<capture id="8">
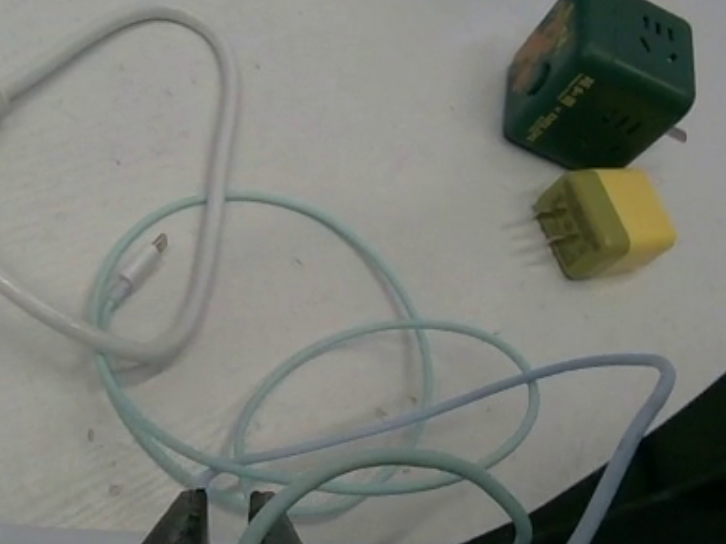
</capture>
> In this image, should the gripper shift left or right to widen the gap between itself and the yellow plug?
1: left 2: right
1: left
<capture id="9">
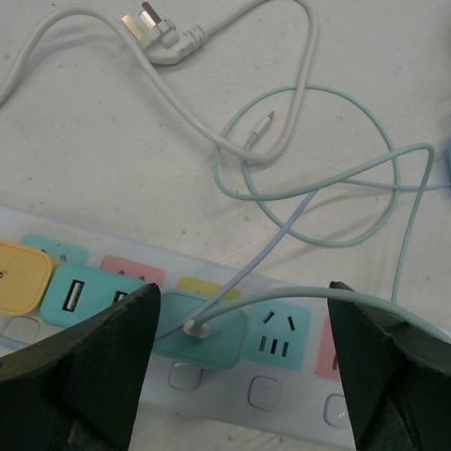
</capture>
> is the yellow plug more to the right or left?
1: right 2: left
2: left
